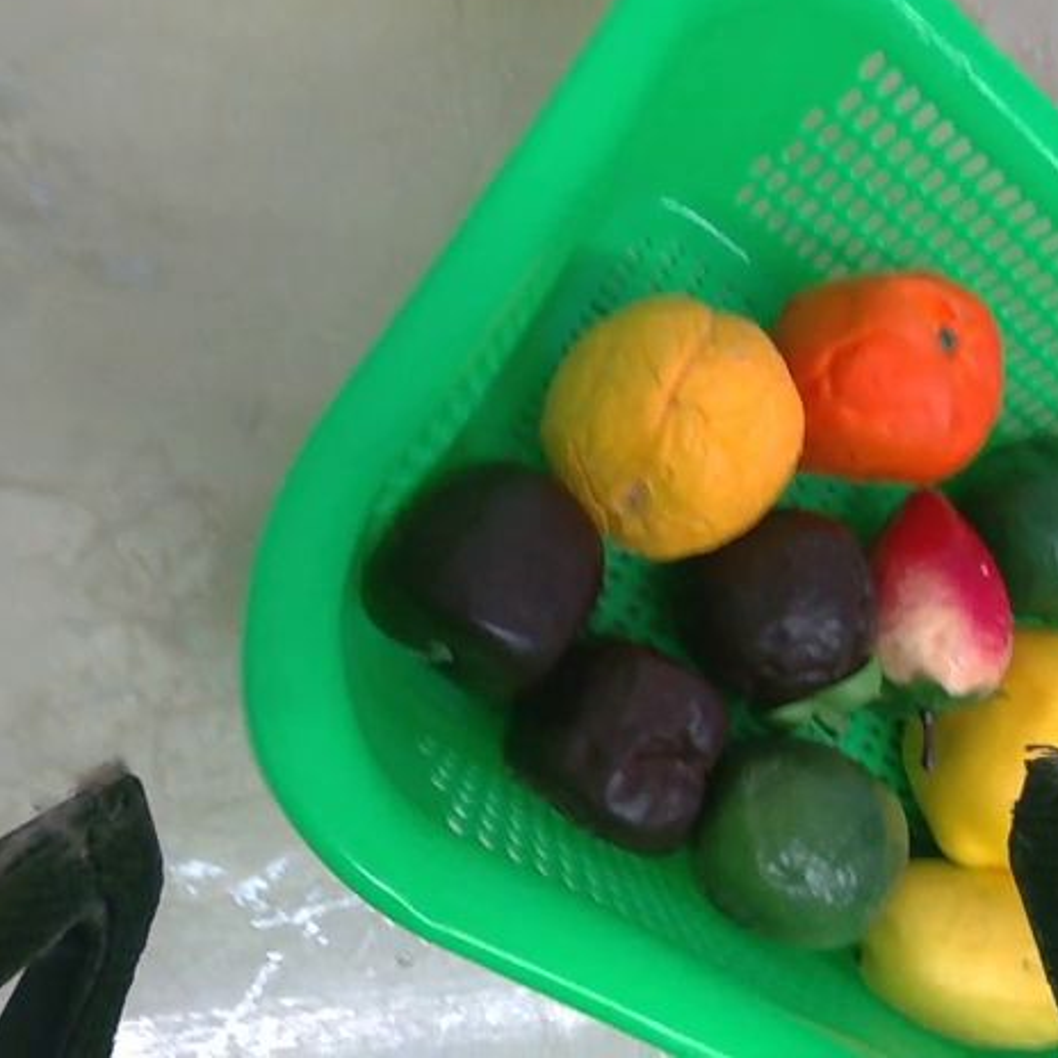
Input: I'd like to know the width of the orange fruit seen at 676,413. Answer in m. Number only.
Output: 0.067
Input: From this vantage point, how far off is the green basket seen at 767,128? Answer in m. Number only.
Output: 0.271
